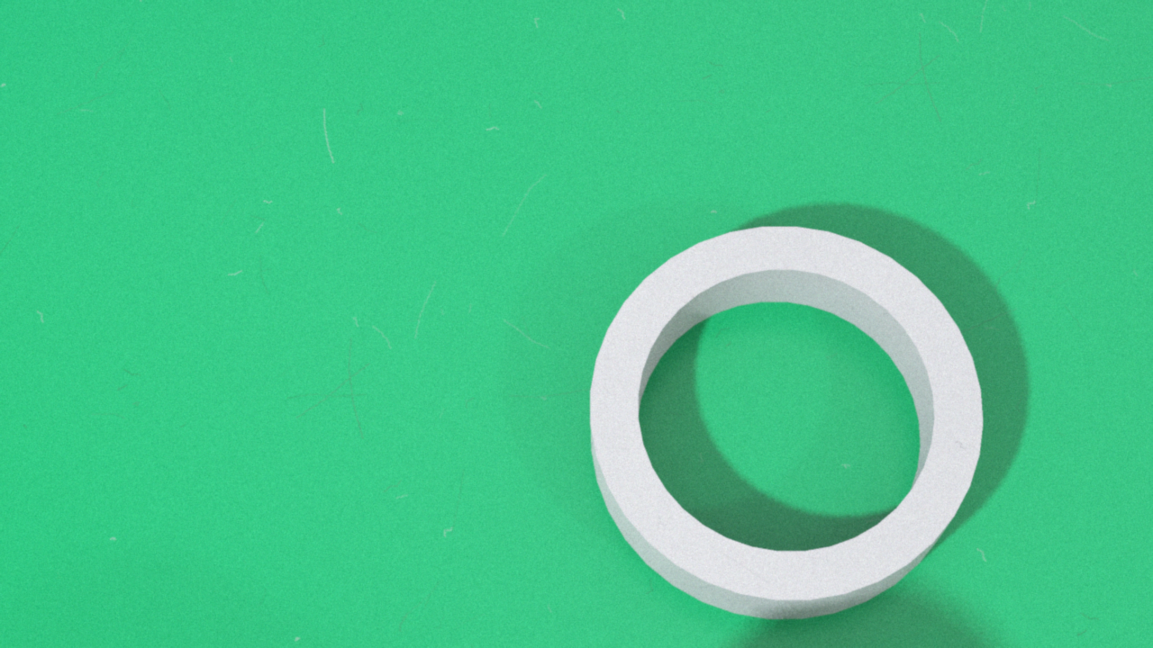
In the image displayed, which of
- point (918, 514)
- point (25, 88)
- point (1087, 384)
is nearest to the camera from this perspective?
point (918, 514)

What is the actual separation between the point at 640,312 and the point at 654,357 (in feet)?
0.05

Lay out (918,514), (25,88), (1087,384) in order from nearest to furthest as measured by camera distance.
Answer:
(918,514) < (1087,384) < (25,88)

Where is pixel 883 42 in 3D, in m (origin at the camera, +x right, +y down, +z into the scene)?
(0.089, -0.081, 0.559)

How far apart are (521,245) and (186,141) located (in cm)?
10.1

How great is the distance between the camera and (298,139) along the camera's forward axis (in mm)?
551

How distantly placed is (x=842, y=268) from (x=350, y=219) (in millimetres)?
138

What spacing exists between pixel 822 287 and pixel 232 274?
0.533ft

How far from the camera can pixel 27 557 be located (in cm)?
51.0

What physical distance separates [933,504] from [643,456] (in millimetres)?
74

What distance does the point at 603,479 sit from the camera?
0.49 meters

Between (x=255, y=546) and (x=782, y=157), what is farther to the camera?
(x=782, y=157)

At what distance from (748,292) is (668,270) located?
2.6cm

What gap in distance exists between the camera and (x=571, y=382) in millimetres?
525

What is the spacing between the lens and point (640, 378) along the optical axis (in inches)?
19.66

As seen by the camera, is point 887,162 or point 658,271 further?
point 887,162

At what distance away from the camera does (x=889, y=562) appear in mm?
482

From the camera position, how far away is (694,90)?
55.4cm

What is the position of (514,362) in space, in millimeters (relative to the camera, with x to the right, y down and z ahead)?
(-17, 10, 527)

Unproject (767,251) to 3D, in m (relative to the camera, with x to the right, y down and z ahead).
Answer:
(0.051, -0.019, 0.511)

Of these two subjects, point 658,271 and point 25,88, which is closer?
point 658,271

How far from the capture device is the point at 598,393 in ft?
1.64

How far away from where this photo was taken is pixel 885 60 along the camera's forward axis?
557mm
